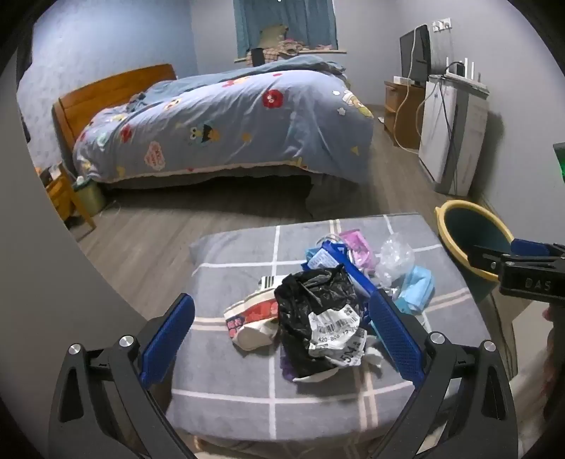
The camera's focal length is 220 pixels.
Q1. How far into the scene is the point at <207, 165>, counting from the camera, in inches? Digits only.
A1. 34.1

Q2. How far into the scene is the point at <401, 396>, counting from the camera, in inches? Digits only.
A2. 7.8

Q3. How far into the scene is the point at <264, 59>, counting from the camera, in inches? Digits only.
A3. 94.5

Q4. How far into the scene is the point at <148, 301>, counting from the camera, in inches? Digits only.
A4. 24.4

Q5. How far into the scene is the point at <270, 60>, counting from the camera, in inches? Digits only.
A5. 94.3

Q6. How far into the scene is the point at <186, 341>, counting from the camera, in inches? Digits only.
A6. 11.6

